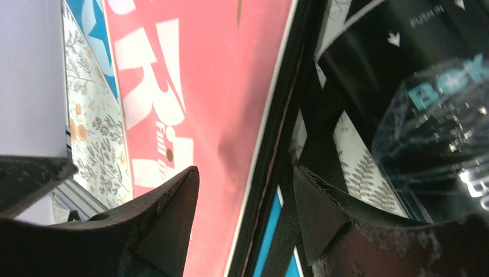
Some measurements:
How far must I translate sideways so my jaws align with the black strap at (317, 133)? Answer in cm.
right: 5.3 cm
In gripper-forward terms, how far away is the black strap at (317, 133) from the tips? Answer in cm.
approx. 4.2 cm
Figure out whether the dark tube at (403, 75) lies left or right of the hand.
right
